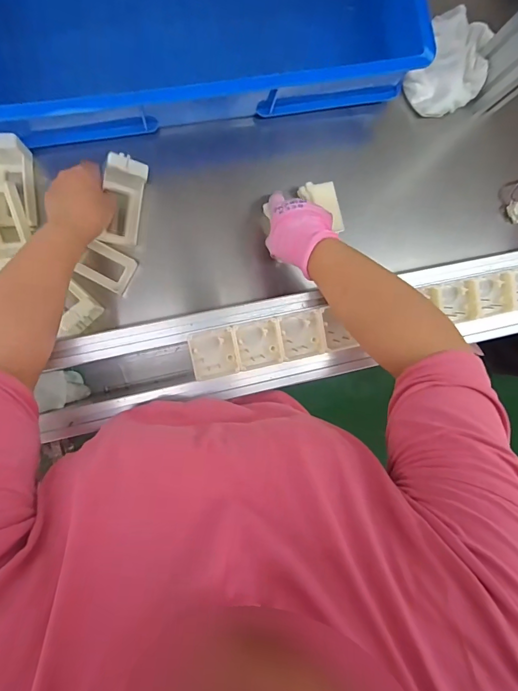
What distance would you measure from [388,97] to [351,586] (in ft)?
2.155

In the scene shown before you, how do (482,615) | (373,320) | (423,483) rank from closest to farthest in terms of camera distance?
(482,615) < (423,483) < (373,320)

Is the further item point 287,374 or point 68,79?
point 68,79

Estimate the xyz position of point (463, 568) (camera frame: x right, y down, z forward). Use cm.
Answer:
(10.8, 11.8, 20.3)

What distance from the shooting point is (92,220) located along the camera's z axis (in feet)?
1.423

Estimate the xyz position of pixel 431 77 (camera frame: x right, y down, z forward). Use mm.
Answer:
(264, -409, 585)

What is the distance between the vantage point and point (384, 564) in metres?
0.214

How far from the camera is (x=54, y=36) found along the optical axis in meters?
0.530

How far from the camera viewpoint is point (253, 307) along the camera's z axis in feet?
1.471

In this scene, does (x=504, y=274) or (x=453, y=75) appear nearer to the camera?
(x=504, y=274)

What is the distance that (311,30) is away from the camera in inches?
23.10

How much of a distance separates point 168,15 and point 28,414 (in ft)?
1.961

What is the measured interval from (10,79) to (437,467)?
66.8 centimetres

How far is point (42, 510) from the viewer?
0.248m

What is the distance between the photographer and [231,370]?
1.398 feet

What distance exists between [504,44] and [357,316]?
50.5 cm

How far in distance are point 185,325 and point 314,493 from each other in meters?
0.248

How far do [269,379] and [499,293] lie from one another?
0.315m

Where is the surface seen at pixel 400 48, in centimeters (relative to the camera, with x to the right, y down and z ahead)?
(19.8, -41.7, 53.8)

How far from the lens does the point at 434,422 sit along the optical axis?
0.288 meters

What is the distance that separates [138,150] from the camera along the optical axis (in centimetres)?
59.5

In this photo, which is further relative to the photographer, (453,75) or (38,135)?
(453,75)

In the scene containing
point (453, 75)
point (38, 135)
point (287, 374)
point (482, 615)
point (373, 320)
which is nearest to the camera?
point (482, 615)
